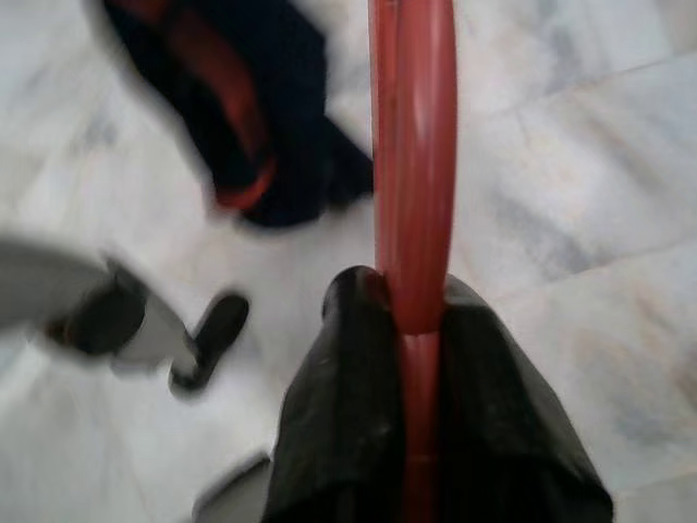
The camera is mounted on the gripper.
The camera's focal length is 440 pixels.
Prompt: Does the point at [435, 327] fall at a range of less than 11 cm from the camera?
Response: yes

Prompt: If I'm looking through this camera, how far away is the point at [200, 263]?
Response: about 79.3 cm

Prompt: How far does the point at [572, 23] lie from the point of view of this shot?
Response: about 82.4 cm

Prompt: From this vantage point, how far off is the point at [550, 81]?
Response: about 80.3 cm

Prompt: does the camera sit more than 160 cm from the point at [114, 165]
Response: no

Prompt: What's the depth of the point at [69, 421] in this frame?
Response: about 77.6 cm

